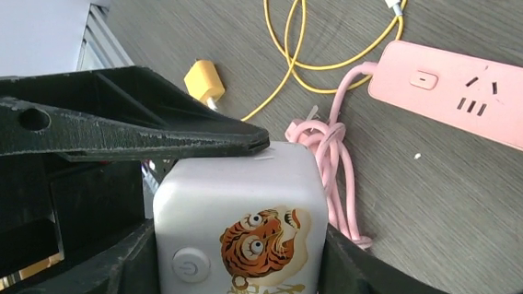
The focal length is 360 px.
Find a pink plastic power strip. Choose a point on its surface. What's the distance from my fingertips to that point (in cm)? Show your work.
Where the fingertips would meet: pixel (243, 225), depth ≈ 14.9 cm
Pink plastic power strip: pixel (486, 99), depth ≈ 22.1 cm
Ahead = object depth - fingertip depth = 22.1 - 14.9 = 7.2 cm
Right of the fingertips ≈ 14.9 cm
Down from the fingertips ≈ -6.9 cm
Straight-line distance = √(ahead² + right² + down²) = √(7.2² + 14.9² + (-6.9)²) = 17.9 cm
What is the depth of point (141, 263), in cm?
9.9
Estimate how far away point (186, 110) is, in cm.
15.9
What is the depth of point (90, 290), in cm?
7.0
